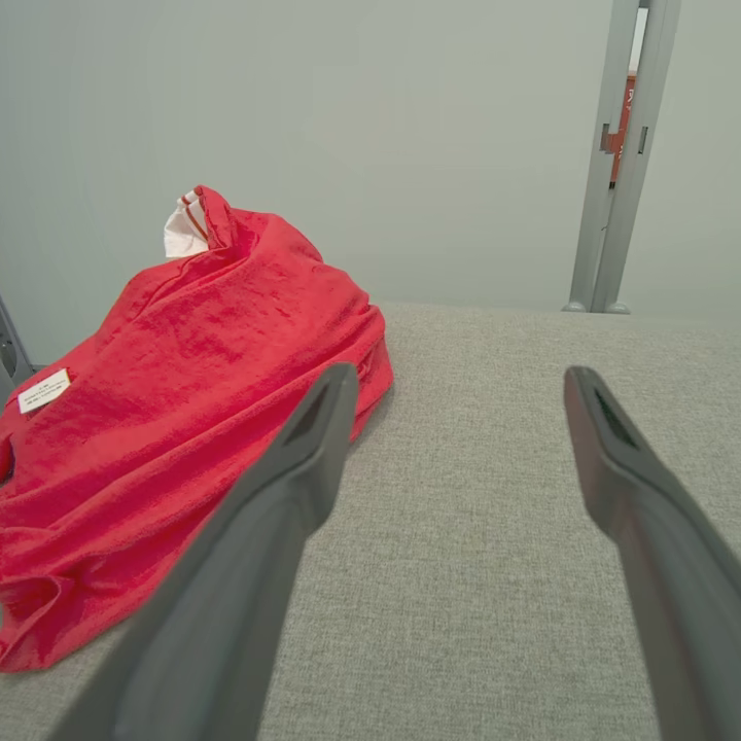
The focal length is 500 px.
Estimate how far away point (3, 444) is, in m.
0.266
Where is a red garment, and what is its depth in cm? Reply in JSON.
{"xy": [232, 322], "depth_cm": 29.3}
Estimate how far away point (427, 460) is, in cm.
28.5
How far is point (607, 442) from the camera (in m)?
0.083
